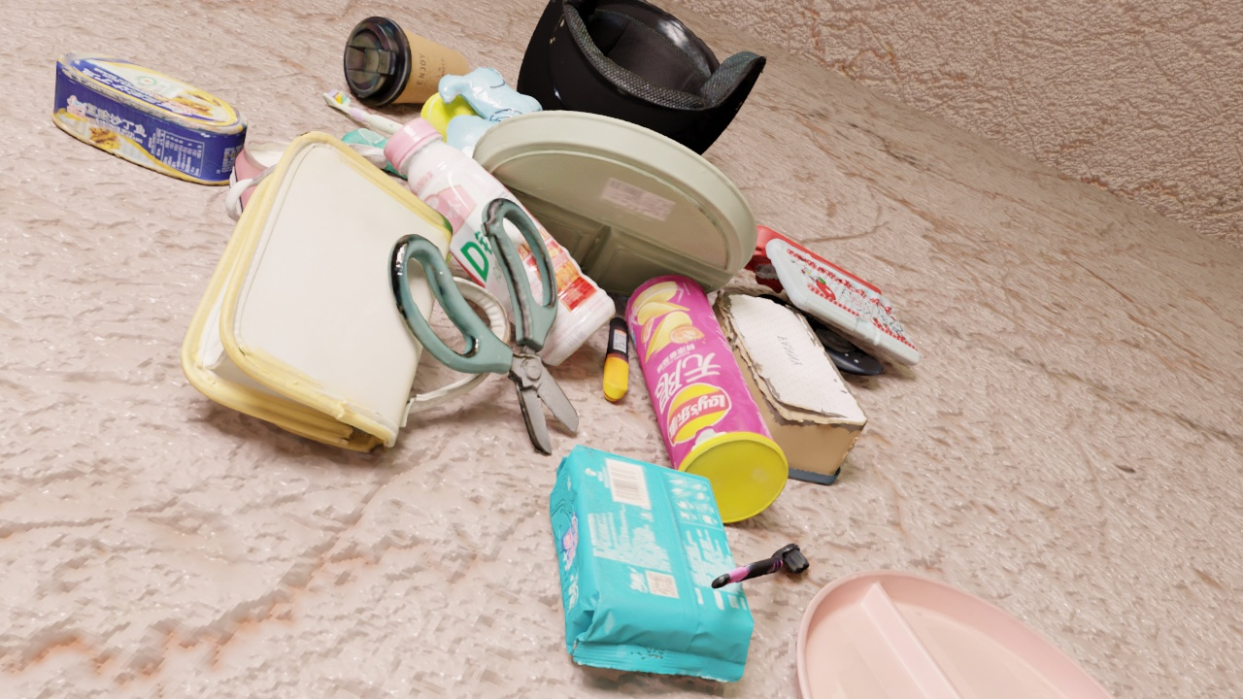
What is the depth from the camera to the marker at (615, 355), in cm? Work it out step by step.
Edge pixels: (619, 316), (614, 403)
Real size across the line of sight ≈ 6.7 cm
Apparent size = √((619 − 614)² + (403 − 316)²) = 87 px
Focal length ≈ 890 px
Distance from the camera = focal length × real size ÷ apparent size = 890 × 6.7 ÷ 87 = 68.5 cm
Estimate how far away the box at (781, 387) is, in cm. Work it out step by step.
Edge pixels: (744, 293), (832, 484)
Real size across the line of sight ≈ 16.3 cm
Apparent size = √((832 − 744)² + (484 − 293)²) = 210 px
Distance from the camera = focal length × real size ÷ apparent size = 890 × 16.3 ÷ 210 = 69.1 cm
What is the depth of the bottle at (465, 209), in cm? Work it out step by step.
Edge pixels: (401, 128), (587, 340)
Real size across the line of sight ≈ 20.3 cm
Apparent size = √((587 − 401)² + (340 − 128)²) = 282 px
Distance from the camera = focal length × real size ÷ apparent size = 890 × 20.3 ÷ 282 = 64.1 cm
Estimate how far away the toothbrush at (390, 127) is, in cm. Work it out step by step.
Edge pixels: (326, 104), (465, 110)
Real size across the line of sight ≈ 13.5 cm
Apparent size = √((465 − 326)² + (110 − 104)²) = 139 px
Distance from the camera = focal length × real size ÷ apparent size = 890 × 13.5 ÷ 139 = 86.4 cm
